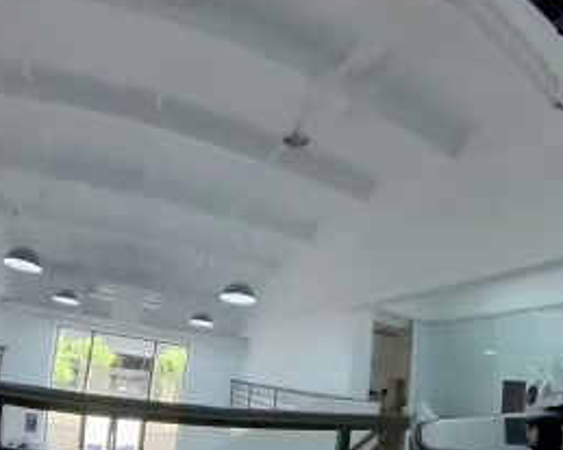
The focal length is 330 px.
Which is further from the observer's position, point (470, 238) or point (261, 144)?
point (261, 144)

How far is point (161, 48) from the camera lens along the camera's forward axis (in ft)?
10.140

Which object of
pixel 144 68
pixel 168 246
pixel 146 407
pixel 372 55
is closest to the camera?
pixel 146 407

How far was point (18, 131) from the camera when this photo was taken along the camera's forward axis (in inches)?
157.60

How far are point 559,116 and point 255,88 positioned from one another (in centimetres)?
285.4

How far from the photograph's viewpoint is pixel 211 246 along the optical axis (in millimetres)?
6397

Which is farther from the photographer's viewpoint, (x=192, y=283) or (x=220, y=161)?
(x=192, y=283)

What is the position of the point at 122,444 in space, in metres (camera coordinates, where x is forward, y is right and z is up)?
(6.974, -4.383, -5.522)

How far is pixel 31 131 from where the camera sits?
4.031 metres

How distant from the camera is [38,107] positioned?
12.086 ft

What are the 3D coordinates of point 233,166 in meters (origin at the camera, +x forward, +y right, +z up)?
(4.642, -0.647, 0.809)

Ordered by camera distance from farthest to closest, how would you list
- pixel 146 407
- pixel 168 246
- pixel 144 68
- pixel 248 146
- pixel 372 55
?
1. pixel 168 246
2. pixel 248 146
3. pixel 144 68
4. pixel 372 55
5. pixel 146 407

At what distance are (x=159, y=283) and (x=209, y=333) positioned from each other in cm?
157.0

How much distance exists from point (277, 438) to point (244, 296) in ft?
8.437

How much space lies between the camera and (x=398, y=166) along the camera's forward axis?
4.134 m

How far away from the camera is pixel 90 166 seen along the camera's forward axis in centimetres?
477.6

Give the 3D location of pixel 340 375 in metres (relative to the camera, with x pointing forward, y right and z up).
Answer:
(4.367, 0.855, -2.145)

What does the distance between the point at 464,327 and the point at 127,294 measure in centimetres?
666.5

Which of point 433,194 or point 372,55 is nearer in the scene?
point 372,55

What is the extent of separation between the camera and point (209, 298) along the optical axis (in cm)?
724.7

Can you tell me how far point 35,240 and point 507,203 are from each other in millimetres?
7557

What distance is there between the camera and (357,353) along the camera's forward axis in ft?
14.539

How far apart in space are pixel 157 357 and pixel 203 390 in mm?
1258
